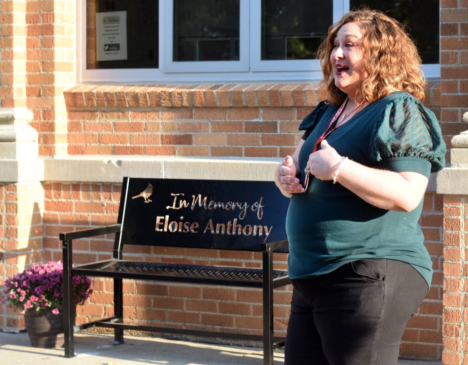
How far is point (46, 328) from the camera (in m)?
4.81
